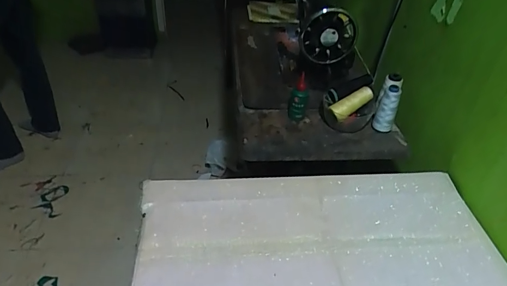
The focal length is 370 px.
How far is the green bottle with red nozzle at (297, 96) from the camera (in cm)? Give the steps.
Edge pixels: (303, 71), (294, 120)
Actual size ≈ 11.8 cm
Size in pixels = sqrt((303 - 294)^2 + (120 - 71)^2) = 50 px
Distance = focal length * actual size / size in pixels = 370 * 11.8 / 50 = 87.3 cm
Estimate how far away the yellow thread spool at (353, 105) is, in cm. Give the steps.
Edge pixels: (334, 114), (372, 91)
Actual size ≈ 10.3 cm
Size in pixels = sqrt((372 - 334)^2 + (114 - 91)^2) = 44 px
Distance = focal length * actual size / size in pixels = 370 * 10.3 / 44 = 86.6 cm
